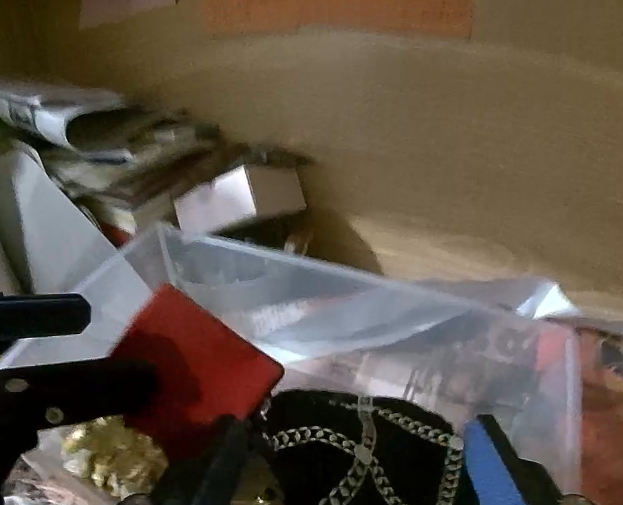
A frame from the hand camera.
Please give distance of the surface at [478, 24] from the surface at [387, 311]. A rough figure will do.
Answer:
18 centimetres.
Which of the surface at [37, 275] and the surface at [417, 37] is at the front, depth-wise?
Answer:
The surface at [417, 37].
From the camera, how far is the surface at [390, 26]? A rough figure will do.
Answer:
24 centimetres.
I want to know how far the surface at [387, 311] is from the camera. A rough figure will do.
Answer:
22 centimetres.
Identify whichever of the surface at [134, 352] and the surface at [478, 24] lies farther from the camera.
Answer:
The surface at [478, 24].
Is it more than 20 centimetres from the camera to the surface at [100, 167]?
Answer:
Yes.
